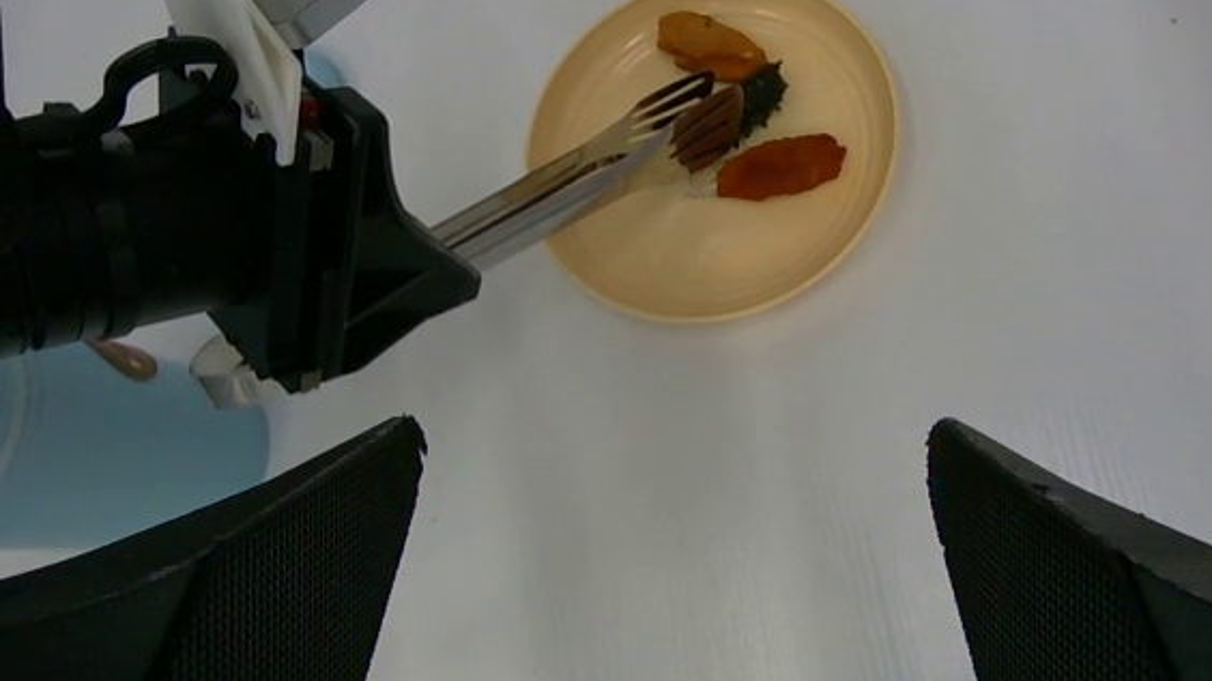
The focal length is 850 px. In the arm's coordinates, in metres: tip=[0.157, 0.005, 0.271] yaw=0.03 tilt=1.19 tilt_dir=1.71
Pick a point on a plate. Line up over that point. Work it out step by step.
Plate: pixel (680, 252)
Going straight down, the gripper lands at: (816, 521)
Error right in the image ≈ -0.067 m
Error up in the image ≈ 0.140 m
Image right, in the arm's axes = (cos(yaw), sin(yaw)) = (cos(0.03), sin(0.03)) = (1.000, 0.030)
Image up, in the arm's axes = (-sin(yaw), cos(yaw)) = (-0.030, 1.000)
Move = error right * image right + error up * image up = -0.067 * (1.000, 0.030) + 0.140 * (-0.030, 1.000) = (-0.071, 0.138) m
New position = tip + move = (0.157, 0.005) + (-0.071, 0.138) = (0.086, 0.143) m
Distance to move = sqrt((-0.071)^2 + 0.138^2) = 0.155 m
Lined up before moving (within 0.02 m)? 0.155 >= 0.02, so no
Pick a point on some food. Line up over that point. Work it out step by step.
Food: pixel (796, 164)
Going straight down, the gripper lands at: (816, 521)
Error right in the image ≈ -0.002 m
Error up in the image ≈ 0.176 m
Image right, in the arm's axes = (cos(yaw), sin(yaw)) = (cos(0.03), sin(0.03)) = (1.000, 0.030)
Image up, in the arm's axes = (-sin(yaw), cos(yaw)) = (-0.030, 1.000)
Move = error right * image right + error up * image up = -0.002 * (1.000, 0.030) + 0.176 * (-0.030, 1.000) = (-0.007, 0.176) m
New position = tip + move = (0.157, 0.005) + (-0.007, 0.176) = (0.150, 0.181) m
Distance to move = sqrt((-0.007)^2 + 0.176^2) = 0.176 m
Lined up before moving (within 0.02 m)? 0.176 >= 0.02, so no
